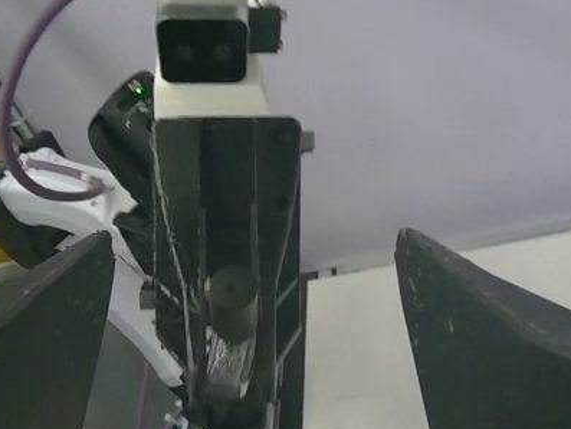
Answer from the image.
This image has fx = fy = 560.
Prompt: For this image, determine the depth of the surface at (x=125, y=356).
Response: 89.0 cm

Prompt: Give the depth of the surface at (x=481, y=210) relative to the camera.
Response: 86.9 cm

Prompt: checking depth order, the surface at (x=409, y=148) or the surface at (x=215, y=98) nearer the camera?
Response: the surface at (x=215, y=98)

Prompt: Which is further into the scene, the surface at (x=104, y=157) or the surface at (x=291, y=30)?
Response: the surface at (x=291, y=30)

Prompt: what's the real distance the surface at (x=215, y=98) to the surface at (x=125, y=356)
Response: 71.5 cm

